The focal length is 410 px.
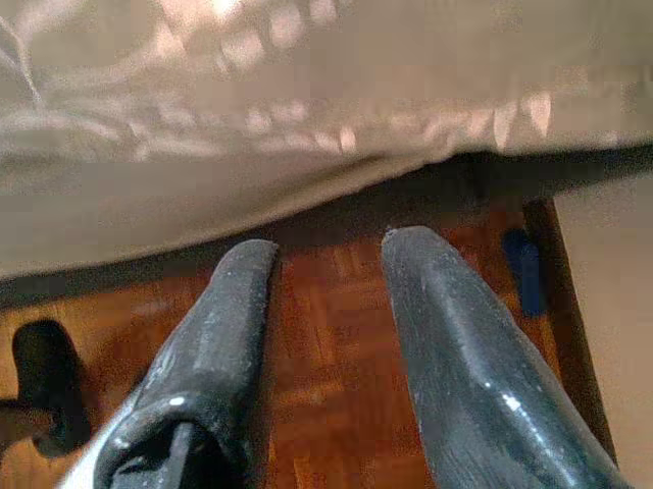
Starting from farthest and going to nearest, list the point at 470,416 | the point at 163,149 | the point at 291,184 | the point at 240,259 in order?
the point at 291,184, the point at 163,149, the point at 240,259, the point at 470,416

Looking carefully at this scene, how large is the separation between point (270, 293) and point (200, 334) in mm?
15

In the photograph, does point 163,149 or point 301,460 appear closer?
point 163,149

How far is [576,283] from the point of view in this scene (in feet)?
2.168

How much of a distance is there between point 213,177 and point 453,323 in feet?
0.652

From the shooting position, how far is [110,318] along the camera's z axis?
669 millimetres

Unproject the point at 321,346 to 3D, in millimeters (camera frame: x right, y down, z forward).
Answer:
(-10, 190, 740)

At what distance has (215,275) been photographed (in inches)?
2.98

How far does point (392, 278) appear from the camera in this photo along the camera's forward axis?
0.096 m

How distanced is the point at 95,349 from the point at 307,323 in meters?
0.354

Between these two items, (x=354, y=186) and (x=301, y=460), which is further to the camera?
(x=301, y=460)

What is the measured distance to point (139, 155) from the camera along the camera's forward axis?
19.3cm

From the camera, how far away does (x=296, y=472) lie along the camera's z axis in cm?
73.3

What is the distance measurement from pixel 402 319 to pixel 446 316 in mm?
24

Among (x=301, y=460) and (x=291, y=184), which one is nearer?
(x=291, y=184)

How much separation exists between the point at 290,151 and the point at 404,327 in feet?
0.511

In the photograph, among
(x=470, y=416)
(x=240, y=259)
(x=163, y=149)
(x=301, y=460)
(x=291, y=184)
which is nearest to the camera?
(x=470, y=416)

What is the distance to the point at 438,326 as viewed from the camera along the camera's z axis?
66 mm

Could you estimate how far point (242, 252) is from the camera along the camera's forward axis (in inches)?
3.32

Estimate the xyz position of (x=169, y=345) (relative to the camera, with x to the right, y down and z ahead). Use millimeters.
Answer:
(-24, 16, 61)

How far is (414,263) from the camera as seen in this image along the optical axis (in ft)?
0.263

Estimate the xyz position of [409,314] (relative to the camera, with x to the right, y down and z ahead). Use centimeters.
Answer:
(1.6, 1.4, 8.1)
